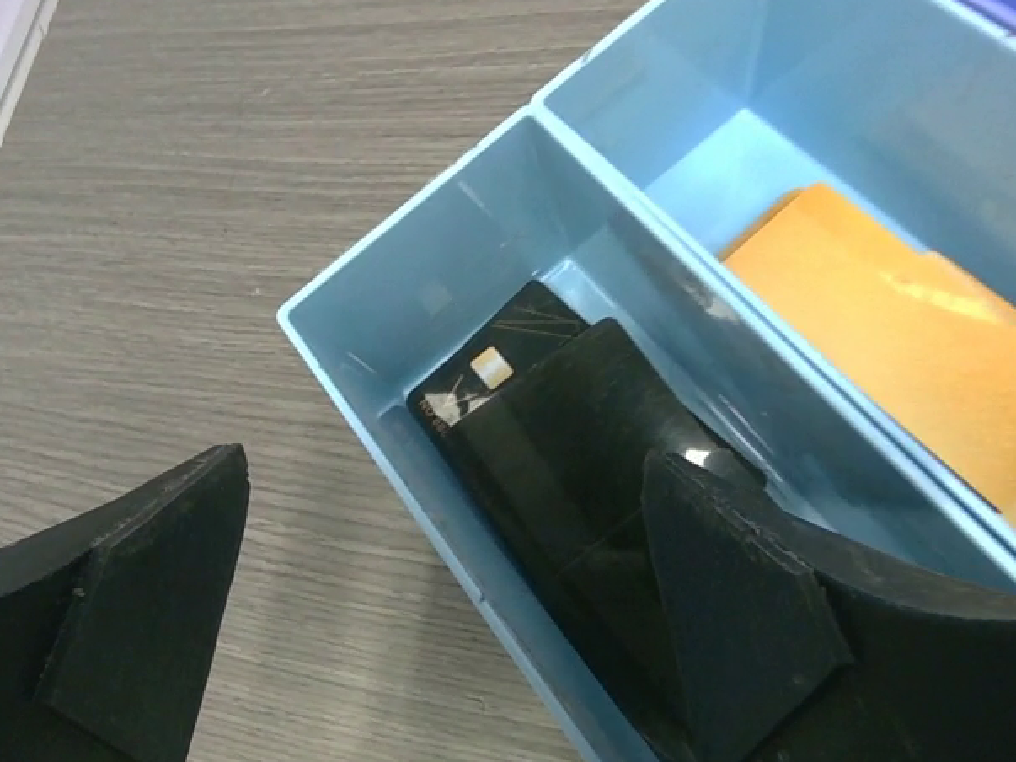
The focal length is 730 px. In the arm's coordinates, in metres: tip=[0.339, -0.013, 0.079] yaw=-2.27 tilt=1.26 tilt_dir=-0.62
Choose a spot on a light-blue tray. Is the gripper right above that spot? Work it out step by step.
Light-blue tray: pixel (775, 83)
Spot straight below the gripper: (477, 507)
Offset right in the image ≈ 0.088 m
Offset up in the image ≈ 0.116 m
Image right, in the arm's axes = (cos(yaw), sin(yaw)) = (cos(-2.27), sin(-2.27)) = (-0.644, -0.765)
Image up, in the arm's axes = (-sin(yaw), cos(yaw)) = (0.765, -0.644)
Move = offset right × image right + offset up × image up = 0.088 × (-0.644, -0.765) + 0.116 × (0.765, -0.644) = (0.032, -0.142) m
Goal = tip + move = (0.339, -0.013) + (0.032, -0.142) = (0.371, -0.155) m
Distance to move = √(0.032² + (-0.142)²) = 0.146 m
Lined up (within 0.02 m)? 0.146 ≥ 0.02, so no
